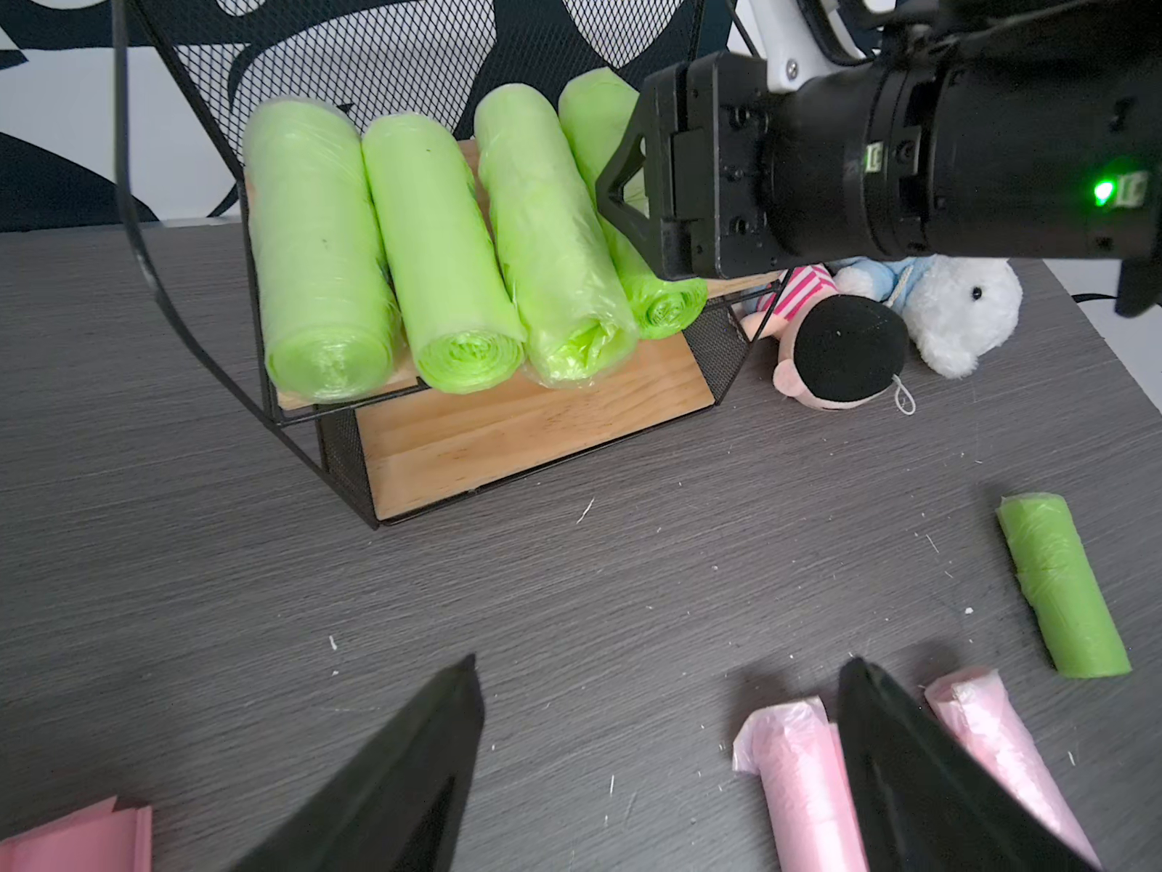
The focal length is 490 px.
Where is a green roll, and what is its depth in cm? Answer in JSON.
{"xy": [1061, 591], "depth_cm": 39.8}
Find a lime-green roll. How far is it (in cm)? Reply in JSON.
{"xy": [465, 334], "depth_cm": 20.3}
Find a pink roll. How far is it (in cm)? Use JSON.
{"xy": [785, 743], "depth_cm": 30.8}
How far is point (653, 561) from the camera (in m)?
0.387
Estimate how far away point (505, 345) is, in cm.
21.5
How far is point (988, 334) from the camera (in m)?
0.475
